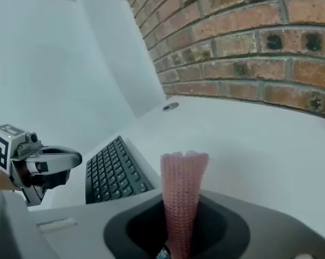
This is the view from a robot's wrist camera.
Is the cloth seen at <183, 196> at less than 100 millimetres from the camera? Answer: Yes
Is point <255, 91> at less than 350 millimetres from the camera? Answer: Yes
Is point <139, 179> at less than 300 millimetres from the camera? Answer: Yes
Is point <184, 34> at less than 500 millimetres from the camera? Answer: Yes
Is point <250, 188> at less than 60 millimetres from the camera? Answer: No
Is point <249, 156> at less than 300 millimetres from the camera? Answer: Yes
